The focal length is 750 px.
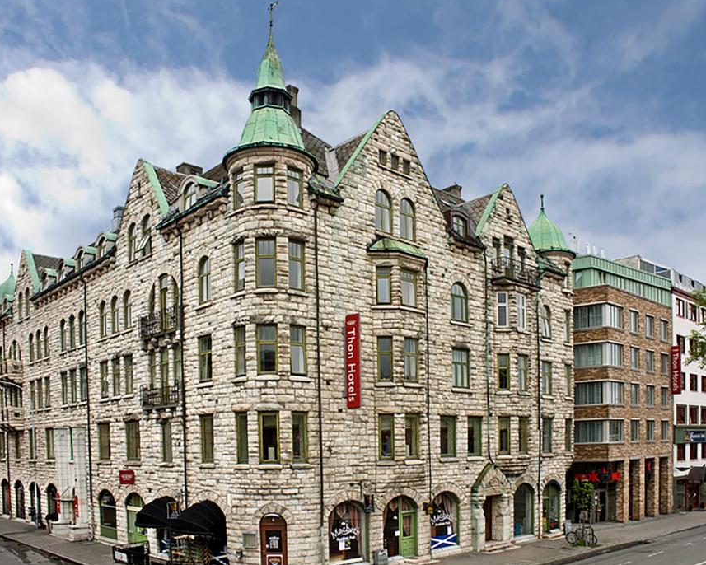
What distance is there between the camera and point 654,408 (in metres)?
54.5

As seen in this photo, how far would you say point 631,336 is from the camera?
5185 centimetres

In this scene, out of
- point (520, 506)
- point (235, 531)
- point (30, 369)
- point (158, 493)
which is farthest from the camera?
point (30, 369)

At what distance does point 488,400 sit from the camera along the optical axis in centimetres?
3737

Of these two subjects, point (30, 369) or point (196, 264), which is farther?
point (30, 369)

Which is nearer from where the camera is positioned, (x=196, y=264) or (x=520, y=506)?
(x=196, y=264)

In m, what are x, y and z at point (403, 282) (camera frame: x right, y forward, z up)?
(2.23, 33.41, -0.02)

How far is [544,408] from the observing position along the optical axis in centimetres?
4116

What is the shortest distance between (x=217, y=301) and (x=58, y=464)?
1978 cm

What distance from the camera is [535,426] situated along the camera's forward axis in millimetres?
40088

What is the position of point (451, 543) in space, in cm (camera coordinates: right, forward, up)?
(454, 3487, -1211)

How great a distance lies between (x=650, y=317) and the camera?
54.8 m

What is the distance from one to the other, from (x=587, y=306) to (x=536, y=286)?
1153 cm

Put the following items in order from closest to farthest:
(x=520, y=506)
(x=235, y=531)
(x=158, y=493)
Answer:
1. (x=235, y=531)
2. (x=158, y=493)
3. (x=520, y=506)

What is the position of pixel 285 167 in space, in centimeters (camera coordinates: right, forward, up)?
(-263, 2940, 448)

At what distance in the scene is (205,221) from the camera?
3146cm

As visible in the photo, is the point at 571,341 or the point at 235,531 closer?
the point at 235,531

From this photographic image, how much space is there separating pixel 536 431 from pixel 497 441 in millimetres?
3575

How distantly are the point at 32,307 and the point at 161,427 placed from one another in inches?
832

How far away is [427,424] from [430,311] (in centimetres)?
512

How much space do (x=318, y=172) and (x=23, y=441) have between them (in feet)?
102

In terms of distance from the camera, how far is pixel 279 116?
30.2 m

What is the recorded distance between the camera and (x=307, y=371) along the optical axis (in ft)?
96.1
